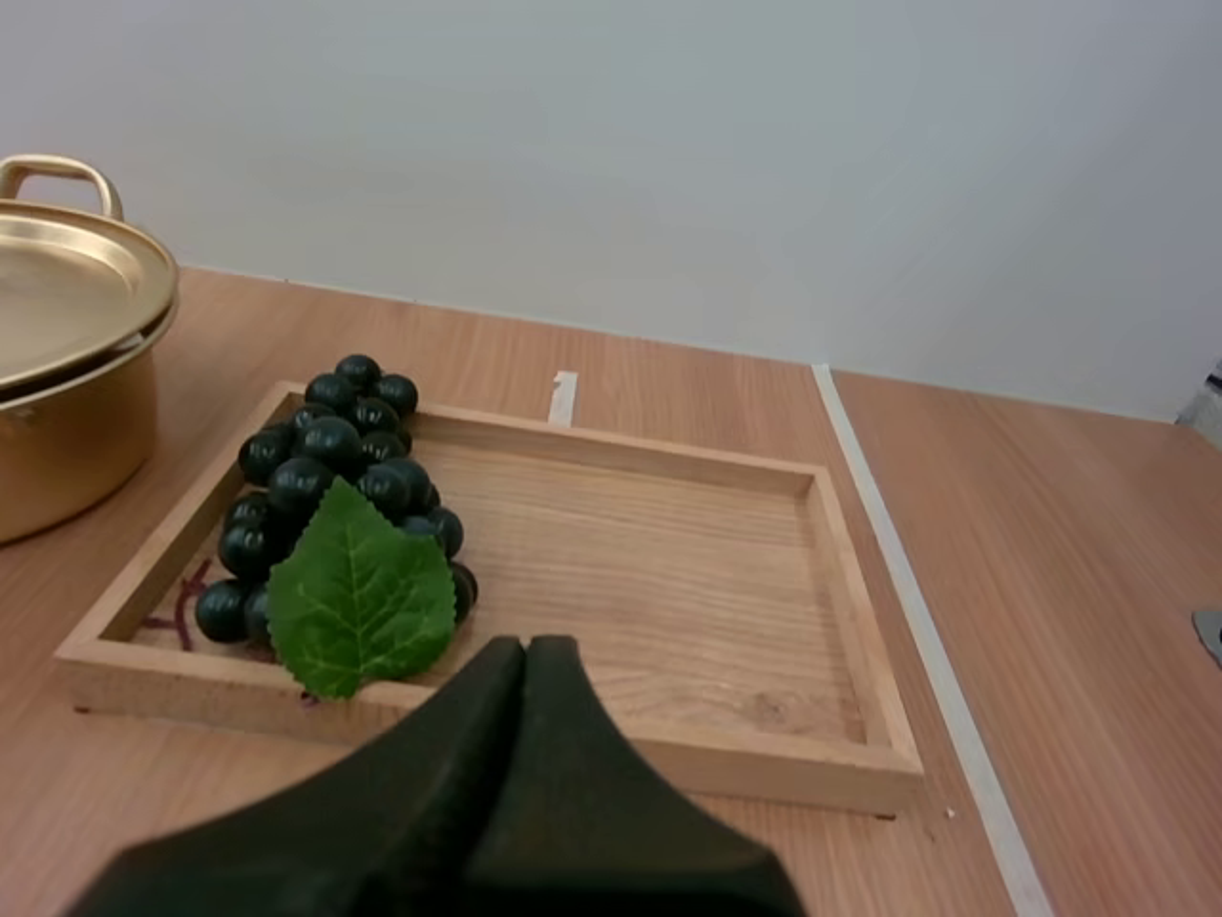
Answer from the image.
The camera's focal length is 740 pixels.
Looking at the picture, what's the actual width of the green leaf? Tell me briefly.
About 2.1 inches.
